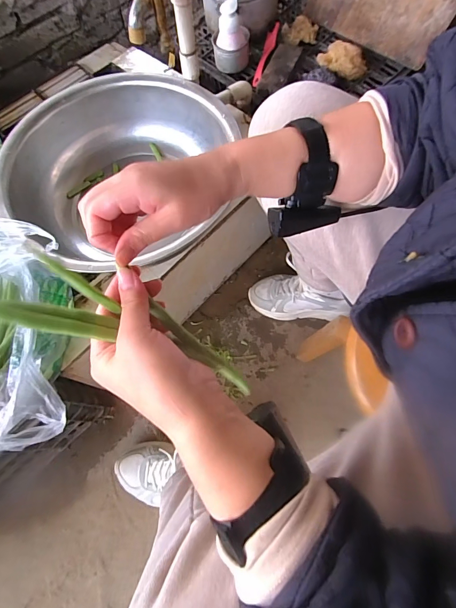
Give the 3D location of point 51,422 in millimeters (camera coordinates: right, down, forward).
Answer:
(-213, 138, 411)

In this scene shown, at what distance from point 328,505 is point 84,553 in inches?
25.12

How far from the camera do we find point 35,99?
698 mm

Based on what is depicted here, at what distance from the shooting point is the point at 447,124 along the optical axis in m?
0.233

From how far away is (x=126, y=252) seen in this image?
25.2cm

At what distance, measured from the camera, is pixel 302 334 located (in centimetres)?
79.2

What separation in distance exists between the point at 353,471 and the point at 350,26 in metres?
0.839

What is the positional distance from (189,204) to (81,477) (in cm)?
66.9

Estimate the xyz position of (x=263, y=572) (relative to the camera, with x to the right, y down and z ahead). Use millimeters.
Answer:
(19, 148, 207)

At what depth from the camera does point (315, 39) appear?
2.339 ft

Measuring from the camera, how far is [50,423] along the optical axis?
394 millimetres

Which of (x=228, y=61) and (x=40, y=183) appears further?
(x=228, y=61)

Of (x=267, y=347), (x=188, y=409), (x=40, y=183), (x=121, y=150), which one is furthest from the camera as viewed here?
(x=267, y=347)

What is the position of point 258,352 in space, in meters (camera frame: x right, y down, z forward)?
(0.066, 0.101, 0.779)

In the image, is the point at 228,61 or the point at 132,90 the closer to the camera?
the point at 132,90

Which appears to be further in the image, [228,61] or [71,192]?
[228,61]

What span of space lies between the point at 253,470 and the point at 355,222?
27.2 centimetres

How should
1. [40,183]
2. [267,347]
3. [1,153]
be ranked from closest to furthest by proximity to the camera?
[1,153], [40,183], [267,347]

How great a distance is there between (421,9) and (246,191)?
655 mm

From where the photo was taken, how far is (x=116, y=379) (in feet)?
0.772

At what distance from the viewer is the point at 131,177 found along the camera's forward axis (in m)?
0.235

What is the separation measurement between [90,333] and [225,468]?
0.128m

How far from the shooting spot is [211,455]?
21.7 centimetres
